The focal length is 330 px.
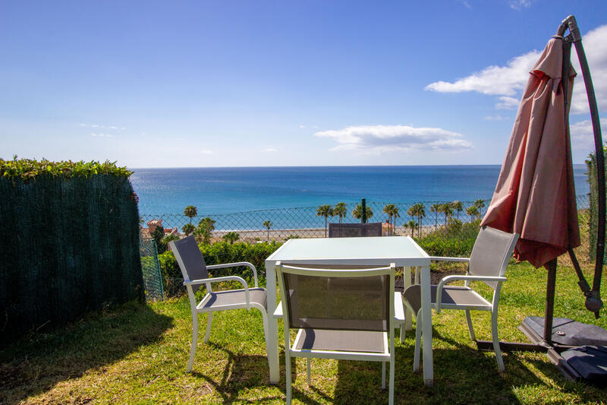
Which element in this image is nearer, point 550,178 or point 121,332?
point 550,178

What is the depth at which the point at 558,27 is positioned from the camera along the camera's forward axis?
227 centimetres

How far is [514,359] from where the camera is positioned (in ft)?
8.14

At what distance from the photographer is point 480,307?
7.48 feet

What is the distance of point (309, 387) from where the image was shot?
87.0 inches

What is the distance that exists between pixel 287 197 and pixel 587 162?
60.6 metres

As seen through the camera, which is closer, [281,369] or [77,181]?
[281,369]

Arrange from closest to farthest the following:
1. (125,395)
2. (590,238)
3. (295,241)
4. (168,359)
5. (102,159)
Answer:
(125,395)
(168,359)
(295,241)
(102,159)
(590,238)

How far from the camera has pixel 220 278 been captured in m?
2.41

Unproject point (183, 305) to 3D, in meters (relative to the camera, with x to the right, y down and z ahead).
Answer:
(-1.42, 1.22, 3.89)

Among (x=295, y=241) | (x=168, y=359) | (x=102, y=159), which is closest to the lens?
(x=168, y=359)

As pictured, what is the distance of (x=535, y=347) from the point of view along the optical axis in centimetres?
257

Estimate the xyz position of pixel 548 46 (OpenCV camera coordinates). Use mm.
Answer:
(1709, -1087, 2291)

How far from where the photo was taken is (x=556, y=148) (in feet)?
7.23

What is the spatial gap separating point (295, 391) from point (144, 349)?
148cm

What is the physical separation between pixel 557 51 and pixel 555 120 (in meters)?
0.49

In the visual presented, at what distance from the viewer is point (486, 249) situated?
2.52 m

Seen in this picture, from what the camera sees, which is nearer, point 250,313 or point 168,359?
point 168,359

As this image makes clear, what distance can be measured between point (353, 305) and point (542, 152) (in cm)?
170

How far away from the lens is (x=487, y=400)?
6.56 feet

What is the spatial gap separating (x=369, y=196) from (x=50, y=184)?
63.2 m

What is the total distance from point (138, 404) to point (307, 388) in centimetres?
108

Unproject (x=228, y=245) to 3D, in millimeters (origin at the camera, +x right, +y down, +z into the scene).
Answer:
(-1290, 746, 5660)
